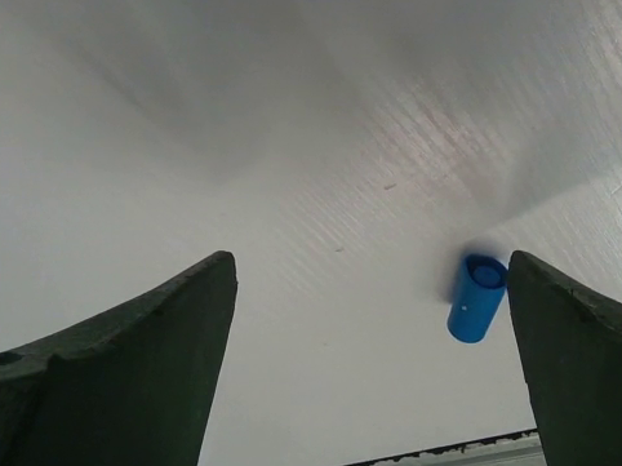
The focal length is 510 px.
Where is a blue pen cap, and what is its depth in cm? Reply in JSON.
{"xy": [480, 279], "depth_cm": 17.2}
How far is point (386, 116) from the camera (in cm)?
14.3
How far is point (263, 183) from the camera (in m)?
0.17
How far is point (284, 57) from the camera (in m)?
0.14
